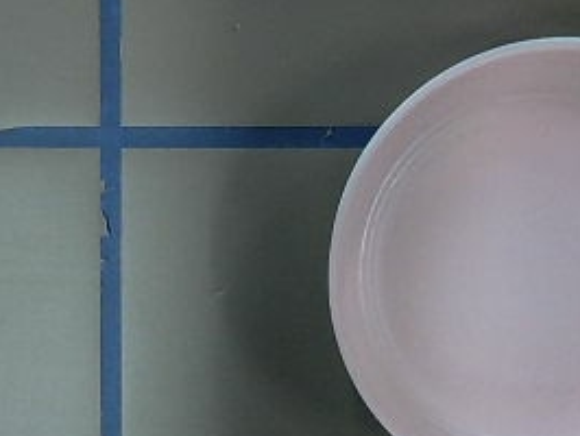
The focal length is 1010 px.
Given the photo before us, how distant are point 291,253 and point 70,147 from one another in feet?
0.379

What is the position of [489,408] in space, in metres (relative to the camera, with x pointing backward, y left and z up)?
(-0.490, -0.094, -0.091)

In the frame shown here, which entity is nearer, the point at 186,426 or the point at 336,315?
the point at 336,315

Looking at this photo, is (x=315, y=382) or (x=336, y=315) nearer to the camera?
(x=336, y=315)

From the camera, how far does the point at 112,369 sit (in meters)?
0.480

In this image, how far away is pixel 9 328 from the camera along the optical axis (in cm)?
47.3

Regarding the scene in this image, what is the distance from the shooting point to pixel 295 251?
0.483 metres

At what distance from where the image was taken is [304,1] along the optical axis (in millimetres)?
472

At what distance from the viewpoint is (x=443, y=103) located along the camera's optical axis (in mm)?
459

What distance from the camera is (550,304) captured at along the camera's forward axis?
1.612 feet

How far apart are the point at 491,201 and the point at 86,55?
7.86 inches

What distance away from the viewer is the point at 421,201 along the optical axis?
18.76 inches

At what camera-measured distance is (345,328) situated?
1.514ft

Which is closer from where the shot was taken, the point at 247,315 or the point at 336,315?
the point at 336,315

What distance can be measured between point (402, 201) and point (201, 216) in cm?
9.3

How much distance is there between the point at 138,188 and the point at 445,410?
0.588 ft

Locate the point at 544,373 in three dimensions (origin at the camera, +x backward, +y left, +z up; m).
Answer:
(-0.494, -0.120, -0.074)

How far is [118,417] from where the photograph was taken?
482 millimetres

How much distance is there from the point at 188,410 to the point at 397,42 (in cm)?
20.0

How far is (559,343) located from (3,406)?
26.7 centimetres

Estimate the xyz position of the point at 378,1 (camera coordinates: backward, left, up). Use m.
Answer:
(-0.475, -0.040, 0.099)
